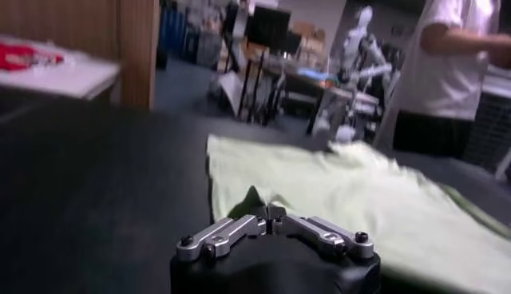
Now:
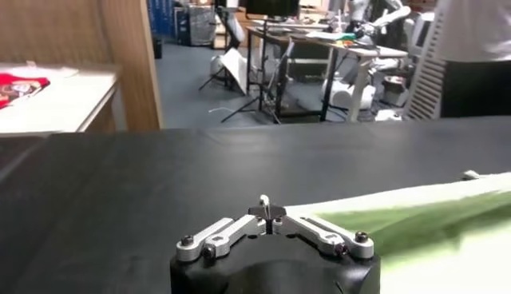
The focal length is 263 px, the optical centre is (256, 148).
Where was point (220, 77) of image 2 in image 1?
[216, 97]
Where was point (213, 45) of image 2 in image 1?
[216, 67]
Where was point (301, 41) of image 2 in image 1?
[291, 75]
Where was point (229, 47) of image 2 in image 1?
[229, 70]
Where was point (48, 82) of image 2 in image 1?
[62, 58]
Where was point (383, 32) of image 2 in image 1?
[369, 83]
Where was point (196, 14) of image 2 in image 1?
[205, 36]
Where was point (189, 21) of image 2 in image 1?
[198, 41]
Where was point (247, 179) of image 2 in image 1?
[204, 149]
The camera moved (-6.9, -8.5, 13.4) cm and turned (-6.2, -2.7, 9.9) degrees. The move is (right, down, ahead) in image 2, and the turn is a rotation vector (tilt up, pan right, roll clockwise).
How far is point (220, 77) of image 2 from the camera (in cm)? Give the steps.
Match in image 1: (216, 97)
Lens distortion: small
With the camera's turn undone = (216, 97) rotated by (6.2, 2.7, -9.9) degrees = (217, 74)
Disparity in x = 217 - 220 = -3 px, too small to triangulate
Depth by eye ~ 358.7 cm
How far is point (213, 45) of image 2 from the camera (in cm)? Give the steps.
Match in image 1: (216, 67)
Lens distortion: small
With the camera's turn undone = (216, 67) rotated by (6.2, 2.7, -9.9) degrees = (211, 43)
Disparity in x = 211 - 213 = -2 px, too small to triangulate
Depth by eye ~ 561.5 cm
